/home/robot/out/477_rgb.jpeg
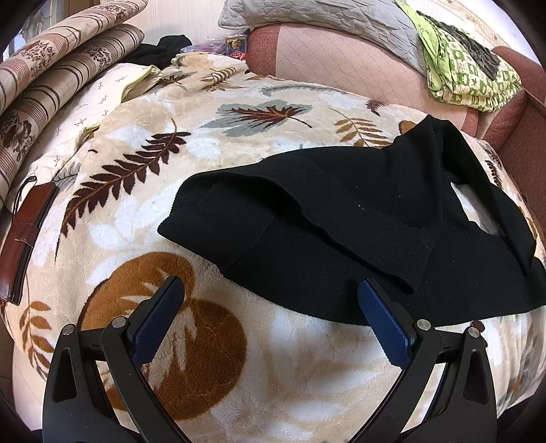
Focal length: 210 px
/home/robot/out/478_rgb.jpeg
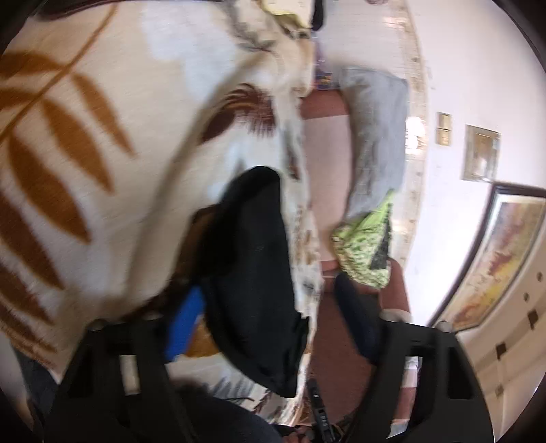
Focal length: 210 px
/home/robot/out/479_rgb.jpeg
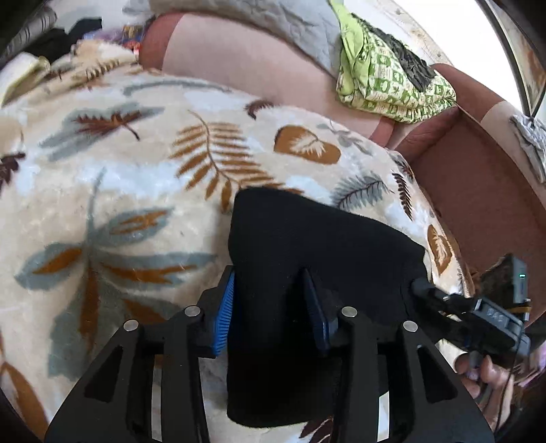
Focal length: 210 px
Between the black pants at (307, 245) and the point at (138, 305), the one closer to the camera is the point at (138, 305).
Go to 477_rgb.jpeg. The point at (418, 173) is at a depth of 18.0 centimetres.
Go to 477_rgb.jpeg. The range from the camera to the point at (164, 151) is 21.5 centimetres.
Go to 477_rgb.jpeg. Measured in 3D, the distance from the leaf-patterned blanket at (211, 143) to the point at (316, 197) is 14.8 centimetres.
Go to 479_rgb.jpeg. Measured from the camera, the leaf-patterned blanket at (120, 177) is 14.0 centimetres away.
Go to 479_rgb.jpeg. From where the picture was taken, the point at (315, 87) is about 44.8 centimetres away.
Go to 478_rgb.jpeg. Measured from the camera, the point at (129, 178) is 6.5 centimetres away.
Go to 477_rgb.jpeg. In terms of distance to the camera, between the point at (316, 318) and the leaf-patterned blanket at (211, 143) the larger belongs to the leaf-patterned blanket at (211, 143).
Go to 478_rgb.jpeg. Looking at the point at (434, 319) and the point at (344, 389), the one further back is the point at (434, 319).
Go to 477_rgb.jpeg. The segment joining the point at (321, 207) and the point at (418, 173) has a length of 13.7 centimetres.
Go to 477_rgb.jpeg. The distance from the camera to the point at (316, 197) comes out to 14.1 centimetres.
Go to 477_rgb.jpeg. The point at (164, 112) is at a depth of 24.5 centimetres.
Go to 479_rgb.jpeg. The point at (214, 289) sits 9.6 centimetres from the camera.
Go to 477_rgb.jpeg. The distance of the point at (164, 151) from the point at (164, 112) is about 8.6 centimetres.
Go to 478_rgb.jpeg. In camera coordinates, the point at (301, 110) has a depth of 59.6 centimetres.
